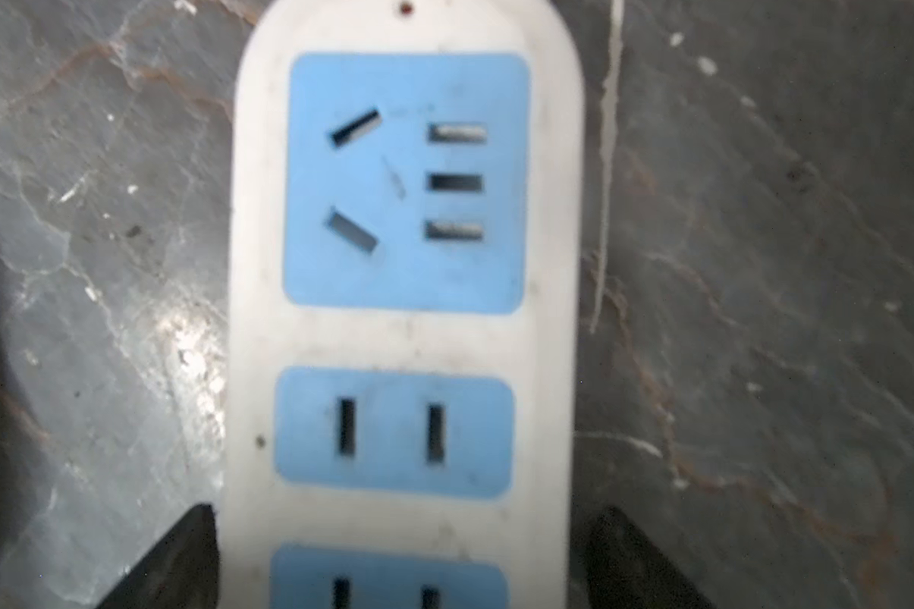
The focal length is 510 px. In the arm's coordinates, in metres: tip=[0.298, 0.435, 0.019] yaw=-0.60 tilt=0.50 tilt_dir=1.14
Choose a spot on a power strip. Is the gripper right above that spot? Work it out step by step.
Power strip: pixel (420, 277)
Where the gripper would land: (401, 528)
Offset right in the picture ≈ 0.005 m
Offset up in the picture ≈ 0.044 m
Picture right, in the arm's axes = (cos(yaw), sin(yaw)) = (cos(-0.60), sin(-0.60)) = (0.825, -0.565)
Picture up, in the arm's axes = (-sin(yaw), cos(yaw)) = (0.565, 0.825)
Move = offset right · picture right + offset up · picture up = 0.005 · (0.825, -0.565) + 0.044 · (0.565, 0.825) = (0.029, 0.033) m
New position = tip + move = (0.298, 0.435) + (0.029, 0.033) = (0.327, 0.468) m
Length of the move = √(0.029² + 0.033²) = 0.044 m
Lined up (within 0.02 m)? 0.044 ≥ 0.02, so no
